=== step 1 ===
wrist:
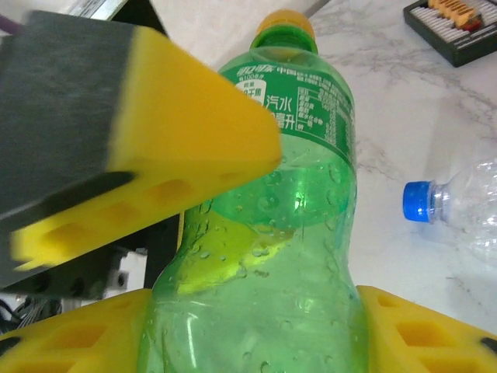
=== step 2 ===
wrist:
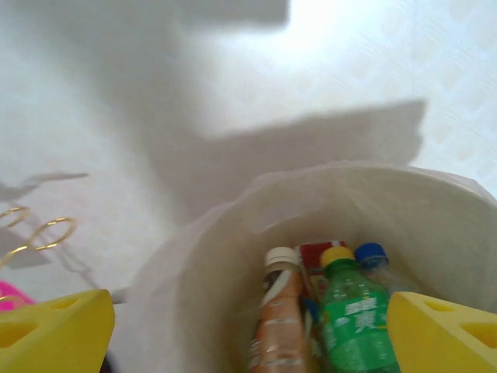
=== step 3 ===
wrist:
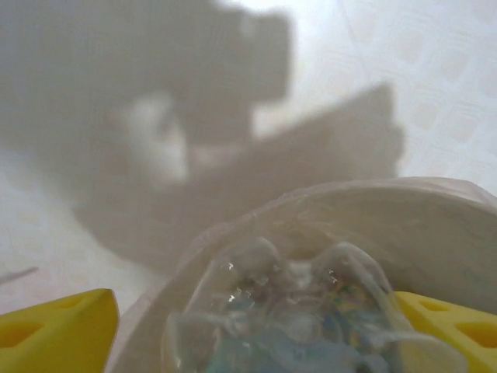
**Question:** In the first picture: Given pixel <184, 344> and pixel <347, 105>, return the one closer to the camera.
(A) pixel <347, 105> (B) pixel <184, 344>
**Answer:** B

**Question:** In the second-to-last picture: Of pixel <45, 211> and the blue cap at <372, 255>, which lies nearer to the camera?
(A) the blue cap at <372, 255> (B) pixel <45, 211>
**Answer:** A

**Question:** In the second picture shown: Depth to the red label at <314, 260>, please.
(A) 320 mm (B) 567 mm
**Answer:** A

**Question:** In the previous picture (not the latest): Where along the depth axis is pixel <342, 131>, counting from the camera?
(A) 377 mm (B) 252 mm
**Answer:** A

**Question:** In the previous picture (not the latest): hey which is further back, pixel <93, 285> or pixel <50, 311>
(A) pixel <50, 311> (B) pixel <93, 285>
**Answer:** B

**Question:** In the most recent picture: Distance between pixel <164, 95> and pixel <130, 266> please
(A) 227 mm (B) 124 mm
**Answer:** A

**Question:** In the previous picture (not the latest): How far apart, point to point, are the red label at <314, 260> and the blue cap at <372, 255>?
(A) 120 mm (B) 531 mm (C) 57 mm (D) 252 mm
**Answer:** C

